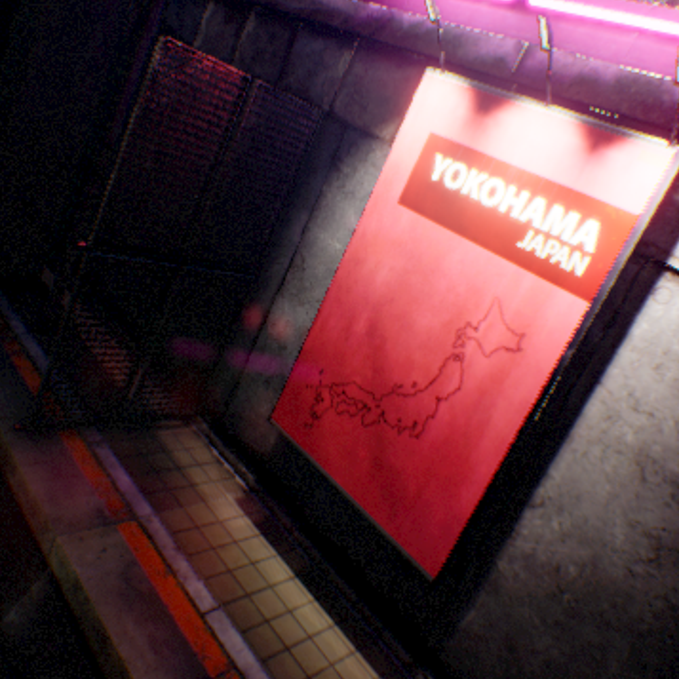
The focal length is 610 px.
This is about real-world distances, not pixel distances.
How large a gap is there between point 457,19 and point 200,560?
22.6 feet

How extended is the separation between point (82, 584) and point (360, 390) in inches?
128

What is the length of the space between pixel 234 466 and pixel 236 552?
1.58 metres

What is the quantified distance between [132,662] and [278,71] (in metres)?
7.32

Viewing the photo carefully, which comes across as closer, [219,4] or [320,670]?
[320,670]

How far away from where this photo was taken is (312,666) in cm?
626

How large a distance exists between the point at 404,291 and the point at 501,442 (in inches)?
68.9

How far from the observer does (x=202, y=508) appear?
300 inches

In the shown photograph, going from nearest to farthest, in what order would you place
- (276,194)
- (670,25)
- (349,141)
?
(670,25) < (349,141) < (276,194)

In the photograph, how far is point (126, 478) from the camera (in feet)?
24.6

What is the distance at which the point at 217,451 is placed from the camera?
8.83m

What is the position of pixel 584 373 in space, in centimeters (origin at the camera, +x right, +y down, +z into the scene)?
(229, 30, 574)

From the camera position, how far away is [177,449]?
8.47 metres

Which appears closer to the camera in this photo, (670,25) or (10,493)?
(670,25)

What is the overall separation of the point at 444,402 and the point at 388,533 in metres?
1.48

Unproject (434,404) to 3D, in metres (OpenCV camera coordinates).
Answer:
(0.92, 0.60, 5.99)

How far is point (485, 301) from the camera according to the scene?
5657 millimetres

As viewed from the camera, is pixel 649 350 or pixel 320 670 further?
pixel 320 670

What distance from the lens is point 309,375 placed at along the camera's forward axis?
7.05 meters

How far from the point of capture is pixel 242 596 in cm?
666

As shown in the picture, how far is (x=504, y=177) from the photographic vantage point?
555cm

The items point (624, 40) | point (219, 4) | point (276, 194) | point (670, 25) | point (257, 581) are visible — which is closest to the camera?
point (670, 25)

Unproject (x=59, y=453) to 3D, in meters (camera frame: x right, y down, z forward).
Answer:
(-3.35, 1.33, 7.40)
